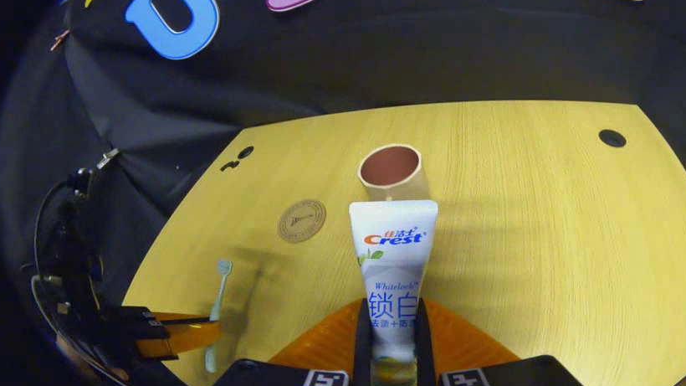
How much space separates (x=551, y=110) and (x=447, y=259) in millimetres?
425

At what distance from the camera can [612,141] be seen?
283 mm

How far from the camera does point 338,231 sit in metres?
0.400

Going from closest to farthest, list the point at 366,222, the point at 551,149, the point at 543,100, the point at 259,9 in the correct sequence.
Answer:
1. the point at 366,222
2. the point at 551,149
3. the point at 259,9
4. the point at 543,100

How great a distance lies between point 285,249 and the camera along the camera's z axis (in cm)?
41.5

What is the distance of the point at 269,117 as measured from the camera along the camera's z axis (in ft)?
2.378

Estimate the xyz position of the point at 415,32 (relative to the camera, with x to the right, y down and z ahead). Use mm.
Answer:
(112, -313, 372)

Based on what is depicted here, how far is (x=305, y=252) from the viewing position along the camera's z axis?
39.4 cm

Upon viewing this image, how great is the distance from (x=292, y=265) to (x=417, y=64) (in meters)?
0.456

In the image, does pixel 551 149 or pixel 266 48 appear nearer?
pixel 551 149

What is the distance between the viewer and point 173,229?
0.609 metres

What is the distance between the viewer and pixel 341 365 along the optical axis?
0.265ft

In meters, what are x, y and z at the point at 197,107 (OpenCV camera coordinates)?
(-0.462, -0.285, 0.708)

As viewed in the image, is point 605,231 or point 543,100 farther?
point 543,100

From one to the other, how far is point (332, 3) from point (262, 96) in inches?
13.78

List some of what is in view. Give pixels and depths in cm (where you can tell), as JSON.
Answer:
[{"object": "toothbrush", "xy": [217, 299]}, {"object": "cup", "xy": [391, 171], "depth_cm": 35.4}]

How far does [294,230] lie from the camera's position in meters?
0.436

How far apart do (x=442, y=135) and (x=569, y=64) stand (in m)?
0.306
